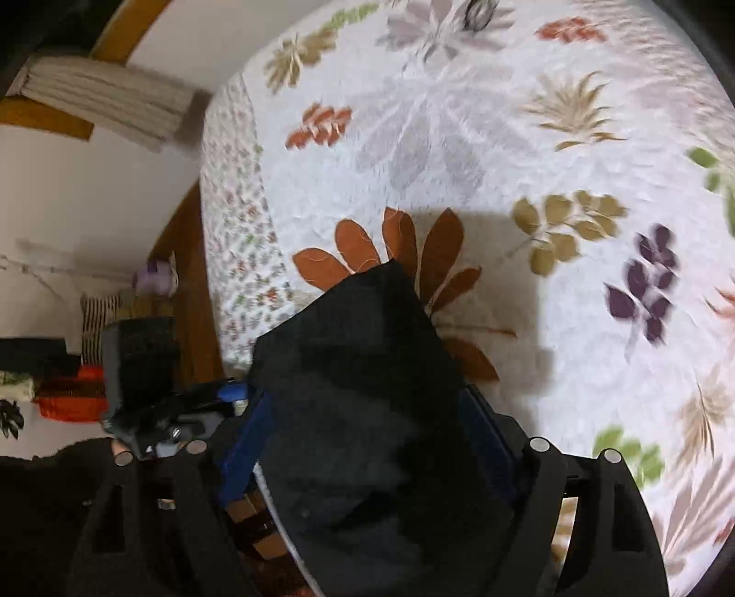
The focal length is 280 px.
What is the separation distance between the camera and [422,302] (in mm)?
189

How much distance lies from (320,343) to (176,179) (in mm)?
1355

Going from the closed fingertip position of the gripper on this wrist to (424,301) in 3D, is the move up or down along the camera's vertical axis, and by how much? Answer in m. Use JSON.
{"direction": "up", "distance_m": 0.044}

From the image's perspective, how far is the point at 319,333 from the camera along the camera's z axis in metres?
0.219

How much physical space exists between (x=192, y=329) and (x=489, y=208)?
4.894ft

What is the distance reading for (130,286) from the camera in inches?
49.39

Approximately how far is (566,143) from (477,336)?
17.1 centimetres

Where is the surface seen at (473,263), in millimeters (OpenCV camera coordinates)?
(71, -32, 176)

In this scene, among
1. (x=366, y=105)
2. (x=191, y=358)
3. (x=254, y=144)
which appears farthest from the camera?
(x=191, y=358)

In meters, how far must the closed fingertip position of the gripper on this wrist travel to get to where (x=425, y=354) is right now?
0.067

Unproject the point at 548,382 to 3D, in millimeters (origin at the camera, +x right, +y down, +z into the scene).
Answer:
(120, 46, 154)

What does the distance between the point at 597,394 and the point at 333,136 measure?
31.2cm

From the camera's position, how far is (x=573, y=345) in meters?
0.149

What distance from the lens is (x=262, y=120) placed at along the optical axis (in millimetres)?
287

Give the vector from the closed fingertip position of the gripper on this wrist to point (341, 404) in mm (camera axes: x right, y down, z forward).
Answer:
(-20, 32, 73)

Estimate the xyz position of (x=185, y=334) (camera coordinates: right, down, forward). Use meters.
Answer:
(-0.987, 0.118, 1.317)

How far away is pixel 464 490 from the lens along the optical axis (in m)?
0.156

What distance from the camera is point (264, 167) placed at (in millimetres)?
276

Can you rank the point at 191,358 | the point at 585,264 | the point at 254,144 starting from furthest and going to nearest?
1. the point at 191,358
2. the point at 254,144
3. the point at 585,264

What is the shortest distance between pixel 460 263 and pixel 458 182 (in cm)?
6.5

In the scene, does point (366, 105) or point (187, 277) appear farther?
point (187, 277)

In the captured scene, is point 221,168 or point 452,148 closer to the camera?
point 452,148

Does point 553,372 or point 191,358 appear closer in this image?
point 553,372

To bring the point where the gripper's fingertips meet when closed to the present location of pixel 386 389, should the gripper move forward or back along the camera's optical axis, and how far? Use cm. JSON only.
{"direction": "forward", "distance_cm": 5.9}

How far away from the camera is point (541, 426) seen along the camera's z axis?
0.154 meters

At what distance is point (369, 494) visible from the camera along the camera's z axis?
18.6cm

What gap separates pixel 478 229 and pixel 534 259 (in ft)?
0.143
